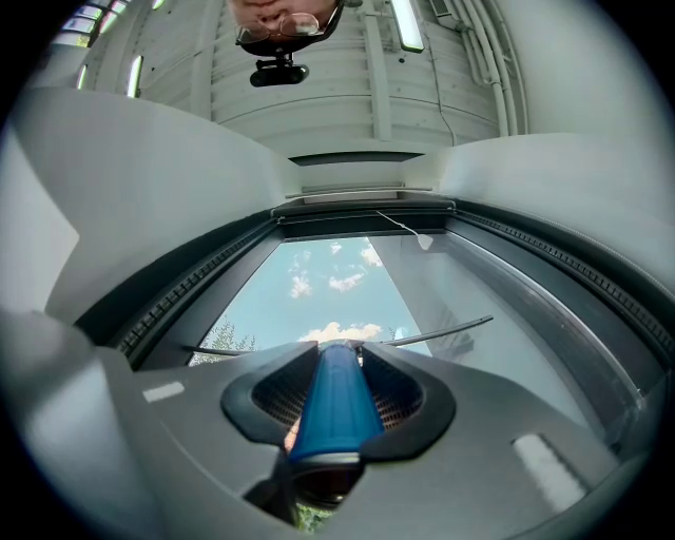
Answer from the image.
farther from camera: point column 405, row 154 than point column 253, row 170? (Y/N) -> Y
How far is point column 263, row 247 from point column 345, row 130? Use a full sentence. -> The vector from point column 263, row 247 to point column 345, row 130 has a length of 56.6 in.
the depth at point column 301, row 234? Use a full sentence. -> The distance from the camera to point column 301, row 234 is 22.2 in.
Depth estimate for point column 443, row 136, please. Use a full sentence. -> Looking through the camera, point column 443, row 136 is about 46.9 in away.
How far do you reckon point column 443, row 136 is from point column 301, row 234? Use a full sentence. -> From point column 443, row 136 to point column 301, row 234 it is 70.2 in.
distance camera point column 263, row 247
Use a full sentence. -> The distance between the lens and point column 263, row 247 is 15.8 in.
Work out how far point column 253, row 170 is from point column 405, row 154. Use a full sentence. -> The actual distance between point column 253, row 170 and point column 405, row 154 is close to 49.9 in.
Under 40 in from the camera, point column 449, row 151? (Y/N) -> Y
